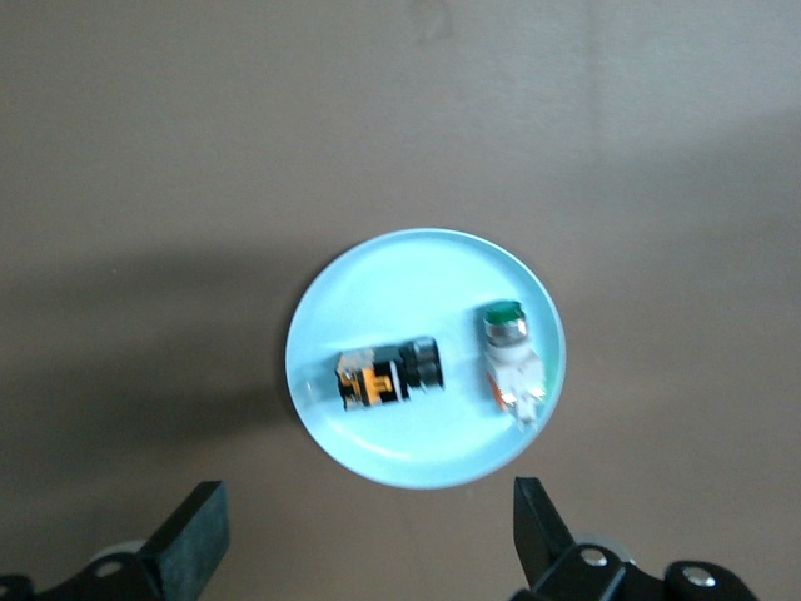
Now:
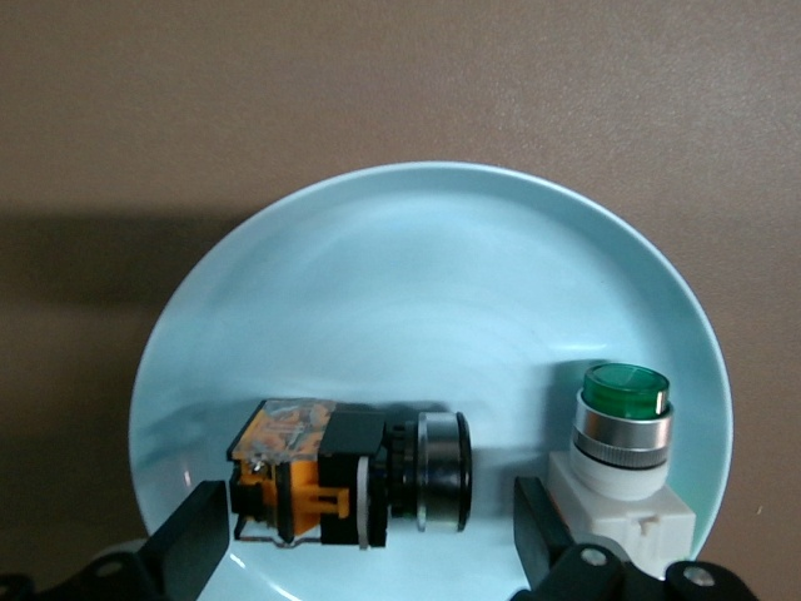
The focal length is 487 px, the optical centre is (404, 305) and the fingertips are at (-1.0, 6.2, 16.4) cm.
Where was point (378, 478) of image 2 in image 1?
[400, 370]
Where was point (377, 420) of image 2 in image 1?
[395, 348]
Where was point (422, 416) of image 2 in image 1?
[415, 342]
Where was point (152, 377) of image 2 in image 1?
[292, 349]
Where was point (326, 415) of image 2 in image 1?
[371, 351]
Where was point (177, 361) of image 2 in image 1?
[300, 340]
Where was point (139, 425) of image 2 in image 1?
[290, 371]
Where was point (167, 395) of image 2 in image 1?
[298, 356]
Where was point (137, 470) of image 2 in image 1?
[292, 391]
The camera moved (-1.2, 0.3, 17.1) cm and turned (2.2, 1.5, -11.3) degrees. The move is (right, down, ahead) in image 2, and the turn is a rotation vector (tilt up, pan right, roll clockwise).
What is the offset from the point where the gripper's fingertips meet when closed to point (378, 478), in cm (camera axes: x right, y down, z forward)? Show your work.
Match in image 1: (400, 370)
Lens distortion: small
Without the rotation = (400, 370) rotated by (-2.2, -1.5, 11.3) degrees = (373, 386)
Disparity in y = 386 - 478 = -92 px
Pixels from centre = 386 - 305 = 81 px
Depth = (focal length * move down - pixels from centre * move ahead) / disparity = (487 * 0.3 - 81 * 17.1) / (-92) = (146.1 - 1385.1) / (-92) = -1239 / (-92) = 13.5 cm
Right of the camera = (x - centre x) * depth / focal length = (378 - 404) * 13.5 / 487 = -0.7 cm
Down from the camera = (y - centre y) * depth / focal length = (478 - 305) * 13.5 / 487 = 4.8 cm
Offset = (right, down, depth) - fingertips = (-0.7, 4.8, 13.5) - (-1.0, 6.2, 16.4) = (0.3, -1.4, -2.9) cm
Would the fingertips close on that exact spot? maybe
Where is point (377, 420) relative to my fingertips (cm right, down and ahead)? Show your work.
Match in image 1: (395, 348)
Lens distortion: small
Without the rotation = (395, 348) rotated by (-2.2, -1.5, 11.3) degrees = (372, 363)
Disparity in y = 363 - 420 = -57 px
Pixels from centre = 363 - 305 = 58 px
Depth = (focal length * move down - pixels from centre * move ahead) / disparity = (487 * 0.3 - 58 * 17.1) / (-57) = (146.1 - 991.8) / (-57) = -845.7 / (-57) = 14.8 cm
Right of the camera = (x - centre x) * depth / focal length = (377 - 404) * 14.8 / 487 = -0.8 cm
Down from the camera = (y - centre y) * depth / focal length = (420 - 305) * 14.8 / 487 = 3.5 cm
Offset = (right, down, depth) - fingertips = (-0.8, 3.5, 14.8) - (-1.0, 6.2, 16.4) = (0.2, -2.7, -1.6) cm
Would the fingertips close on that exact spot? no
